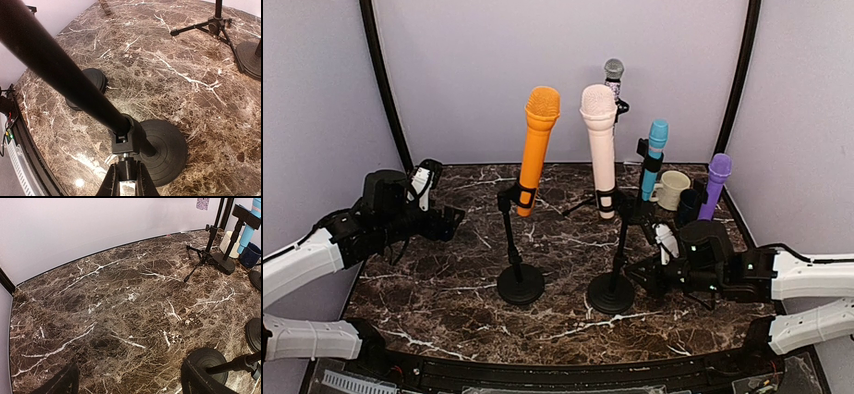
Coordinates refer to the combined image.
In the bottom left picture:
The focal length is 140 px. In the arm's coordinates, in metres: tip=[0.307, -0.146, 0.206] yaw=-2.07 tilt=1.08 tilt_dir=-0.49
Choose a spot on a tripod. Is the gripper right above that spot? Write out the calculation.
Tripod: at (204, 259)
Where the gripper would land: (133, 383)
Gap right in the picture ≈ 0.247 m
Gap up in the picture ≈ 0.325 m
Picture right, in the arm's axes = (cos(yaw), sin(yaw)) = (cos(-2.07), sin(-2.07)) = (-0.479, -0.878)
Picture up, in the arm's axes = (-sin(yaw), cos(yaw)) = (0.878, -0.479)
Move = gap right * picture right + gap up * picture up = 0.247 * (-0.479, -0.878) + 0.325 * (0.878, -0.479) = (0.167, -0.373) m
Target = tip + move = (0.307, -0.146) + (0.167, -0.373) = (0.474, -0.519) m
Distance to move = sqrt(0.167^2 + (-0.373)^2) = 0.409 m
Lined up (within 0.02 m)? 0.409 >= 0.02, so no
